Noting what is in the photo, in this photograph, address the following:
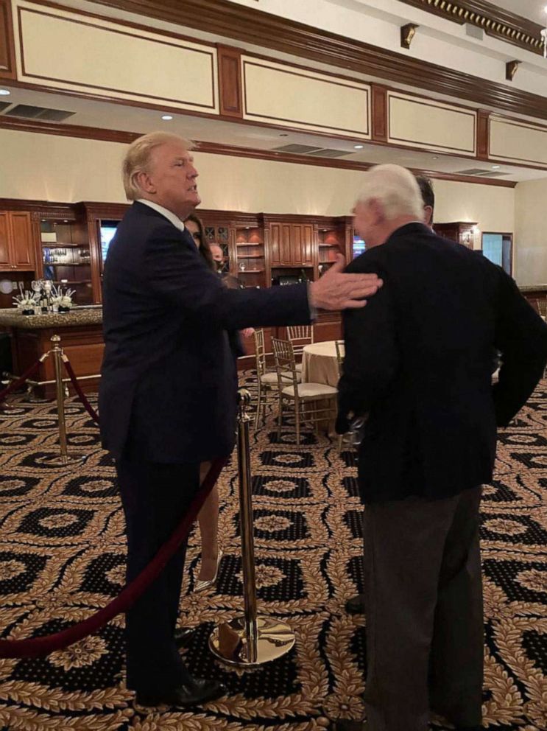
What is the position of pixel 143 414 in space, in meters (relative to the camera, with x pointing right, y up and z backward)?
(-0.36, -0.14, -1.65)

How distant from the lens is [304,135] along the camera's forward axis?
25.8 feet

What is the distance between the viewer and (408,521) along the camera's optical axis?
1.45 m

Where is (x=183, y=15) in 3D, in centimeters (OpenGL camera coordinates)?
(-93, 361, -615)

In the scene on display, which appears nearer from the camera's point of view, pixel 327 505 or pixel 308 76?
pixel 327 505

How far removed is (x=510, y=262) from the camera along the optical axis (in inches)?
605

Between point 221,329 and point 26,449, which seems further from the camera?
point 26,449

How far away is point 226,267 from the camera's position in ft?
36.4

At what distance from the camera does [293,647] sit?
7.20 feet

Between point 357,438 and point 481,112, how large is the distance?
9.54m

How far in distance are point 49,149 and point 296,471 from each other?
7401 millimetres

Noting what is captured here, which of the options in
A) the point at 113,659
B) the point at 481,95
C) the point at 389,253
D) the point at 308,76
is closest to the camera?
the point at 389,253

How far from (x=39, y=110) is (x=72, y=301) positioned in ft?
10.4

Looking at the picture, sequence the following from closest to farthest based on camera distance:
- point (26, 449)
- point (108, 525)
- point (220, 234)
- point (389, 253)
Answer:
point (389, 253) < point (108, 525) < point (26, 449) < point (220, 234)

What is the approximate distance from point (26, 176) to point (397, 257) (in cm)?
921

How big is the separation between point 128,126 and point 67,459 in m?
6.32

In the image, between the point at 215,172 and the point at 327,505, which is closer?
the point at 327,505

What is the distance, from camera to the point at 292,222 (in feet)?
37.9

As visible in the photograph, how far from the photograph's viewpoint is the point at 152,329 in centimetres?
164

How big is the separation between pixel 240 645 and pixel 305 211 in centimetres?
1082

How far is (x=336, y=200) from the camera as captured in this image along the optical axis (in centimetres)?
1248

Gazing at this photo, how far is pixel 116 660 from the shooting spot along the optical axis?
215 centimetres

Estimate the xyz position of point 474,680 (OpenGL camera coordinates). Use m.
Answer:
(0.59, -0.92, -1.75)
